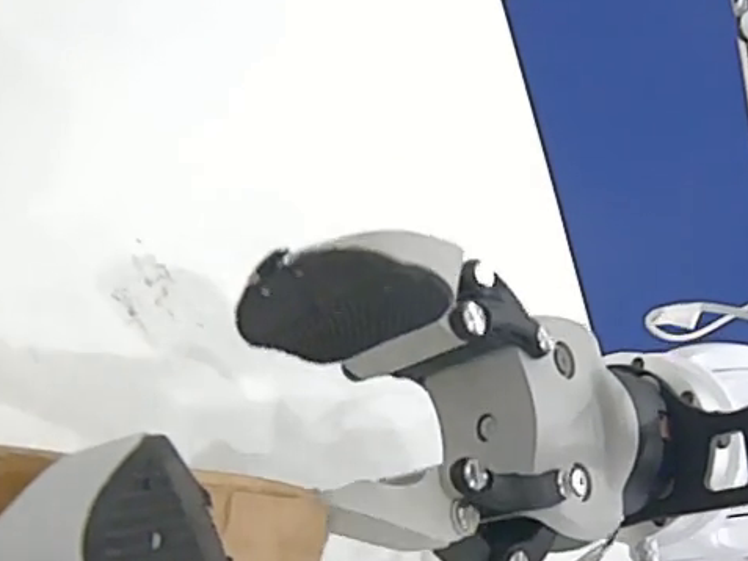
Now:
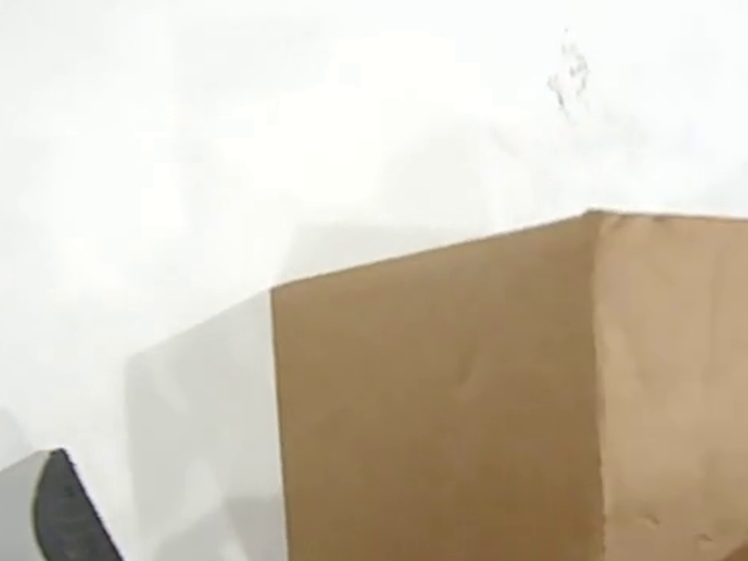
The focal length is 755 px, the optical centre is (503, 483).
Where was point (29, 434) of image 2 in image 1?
out of view
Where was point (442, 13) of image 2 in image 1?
out of view
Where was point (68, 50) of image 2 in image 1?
out of view
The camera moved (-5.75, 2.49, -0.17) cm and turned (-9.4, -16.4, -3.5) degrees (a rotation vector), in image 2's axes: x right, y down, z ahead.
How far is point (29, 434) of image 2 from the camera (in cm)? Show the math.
Same point in image 1: out of view, so can't triangulate
Estimated depth ≈ 12.2 cm
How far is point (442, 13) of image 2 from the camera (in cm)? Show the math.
Same point in image 1: out of view, so can't triangulate
Estimated depth ≈ 18.7 cm
